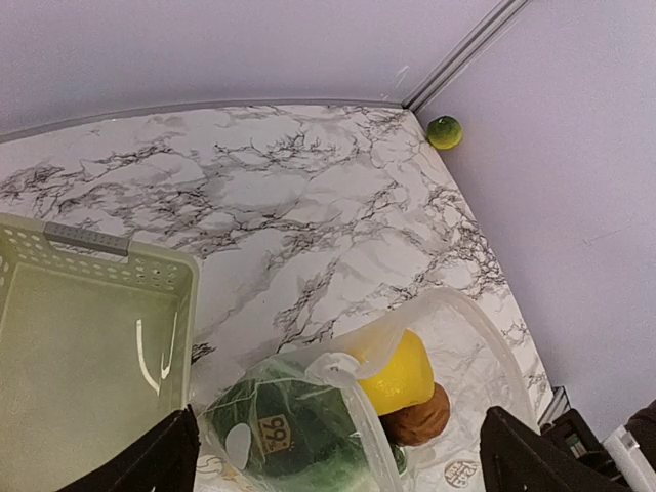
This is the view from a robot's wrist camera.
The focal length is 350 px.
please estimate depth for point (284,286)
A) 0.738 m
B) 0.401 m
B) 0.401 m
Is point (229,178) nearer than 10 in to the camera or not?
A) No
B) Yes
A) No
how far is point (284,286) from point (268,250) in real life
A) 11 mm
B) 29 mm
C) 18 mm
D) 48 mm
D) 48 mm
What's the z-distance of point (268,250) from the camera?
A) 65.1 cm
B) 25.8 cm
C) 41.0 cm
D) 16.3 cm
C) 41.0 cm
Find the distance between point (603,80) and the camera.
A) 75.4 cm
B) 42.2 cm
B) 42.2 cm
